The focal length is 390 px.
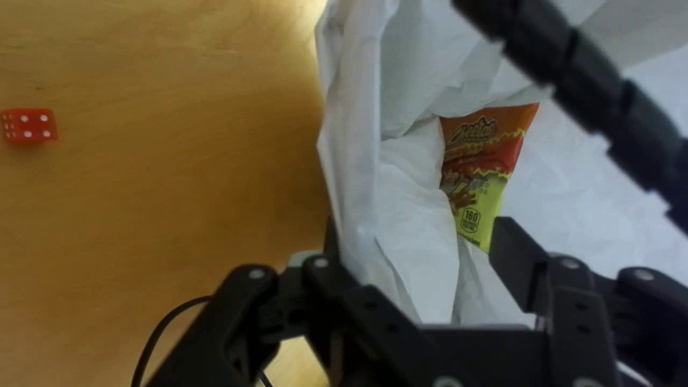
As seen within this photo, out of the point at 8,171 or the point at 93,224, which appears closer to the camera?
the point at 8,171

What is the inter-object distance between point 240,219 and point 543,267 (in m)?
0.219

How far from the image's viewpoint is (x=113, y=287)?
219 mm

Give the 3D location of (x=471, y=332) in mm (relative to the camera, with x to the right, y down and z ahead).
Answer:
(30, 33, 95)

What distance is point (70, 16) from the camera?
7.83 inches

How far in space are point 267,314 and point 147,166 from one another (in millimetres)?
164

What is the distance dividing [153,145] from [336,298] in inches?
7.35

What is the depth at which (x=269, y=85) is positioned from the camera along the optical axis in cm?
31.4

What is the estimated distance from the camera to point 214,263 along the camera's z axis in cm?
27.4

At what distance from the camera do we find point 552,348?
0.079 meters

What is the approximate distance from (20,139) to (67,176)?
3.0 centimetres

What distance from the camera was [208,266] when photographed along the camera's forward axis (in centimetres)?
27.0

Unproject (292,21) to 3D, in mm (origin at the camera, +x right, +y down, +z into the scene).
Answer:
(-46, -148, 336)

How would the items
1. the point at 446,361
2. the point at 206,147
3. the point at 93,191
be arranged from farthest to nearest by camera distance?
1. the point at 206,147
2. the point at 93,191
3. the point at 446,361

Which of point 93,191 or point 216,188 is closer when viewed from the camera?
point 93,191

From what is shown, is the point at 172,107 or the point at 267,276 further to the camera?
the point at 172,107

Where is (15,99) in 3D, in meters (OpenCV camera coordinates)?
(-0.152, -0.044, 0.181)

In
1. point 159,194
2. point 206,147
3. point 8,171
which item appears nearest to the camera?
point 8,171

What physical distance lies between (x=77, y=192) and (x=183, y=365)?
165 mm

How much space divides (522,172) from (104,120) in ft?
1.098

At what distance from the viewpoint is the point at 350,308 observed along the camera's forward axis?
0.093m

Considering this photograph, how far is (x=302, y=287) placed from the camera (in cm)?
11.8

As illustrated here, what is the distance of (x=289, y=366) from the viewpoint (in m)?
0.347
